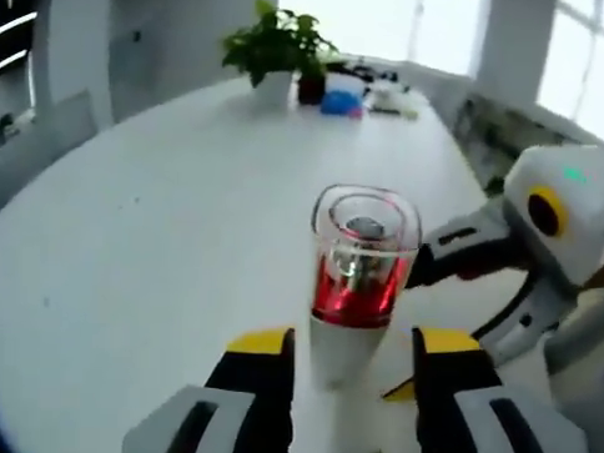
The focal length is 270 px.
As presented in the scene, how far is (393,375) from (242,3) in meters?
2.519

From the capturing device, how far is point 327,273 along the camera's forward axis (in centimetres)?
10.2

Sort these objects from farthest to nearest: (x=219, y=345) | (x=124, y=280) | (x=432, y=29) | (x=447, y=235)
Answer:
(x=432, y=29)
(x=124, y=280)
(x=219, y=345)
(x=447, y=235)

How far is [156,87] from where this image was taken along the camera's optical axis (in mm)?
2208

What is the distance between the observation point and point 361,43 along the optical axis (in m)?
1.686

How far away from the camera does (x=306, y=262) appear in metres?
0.295

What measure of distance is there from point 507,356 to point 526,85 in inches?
95.96

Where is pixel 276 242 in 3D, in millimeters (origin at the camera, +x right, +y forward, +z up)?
(-31, 320, -20)

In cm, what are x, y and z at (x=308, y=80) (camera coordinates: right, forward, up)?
(0.8, 81.8, 50.1)

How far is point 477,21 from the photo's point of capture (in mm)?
1264

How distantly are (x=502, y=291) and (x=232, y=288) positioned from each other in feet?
1.020

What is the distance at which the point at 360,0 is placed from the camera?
57.27 inches

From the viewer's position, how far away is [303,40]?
68.5cm

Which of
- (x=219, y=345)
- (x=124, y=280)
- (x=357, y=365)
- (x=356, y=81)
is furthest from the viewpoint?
(x=356, y=81)

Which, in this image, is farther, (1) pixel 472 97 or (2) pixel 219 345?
(1) pixel 472 97

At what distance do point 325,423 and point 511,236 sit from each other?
0.188 metres

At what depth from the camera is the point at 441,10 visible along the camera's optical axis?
52.06 inches

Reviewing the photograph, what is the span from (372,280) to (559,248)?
0.094 meters

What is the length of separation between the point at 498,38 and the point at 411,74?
0.843 metres

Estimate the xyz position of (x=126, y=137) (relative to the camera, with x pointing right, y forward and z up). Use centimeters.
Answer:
(-53.8, 63.3, 25.0)

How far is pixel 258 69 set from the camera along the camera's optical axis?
2.226ft

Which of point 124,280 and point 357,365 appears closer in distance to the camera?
point 357,365

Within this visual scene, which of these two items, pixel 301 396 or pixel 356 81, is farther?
pixel 356 81
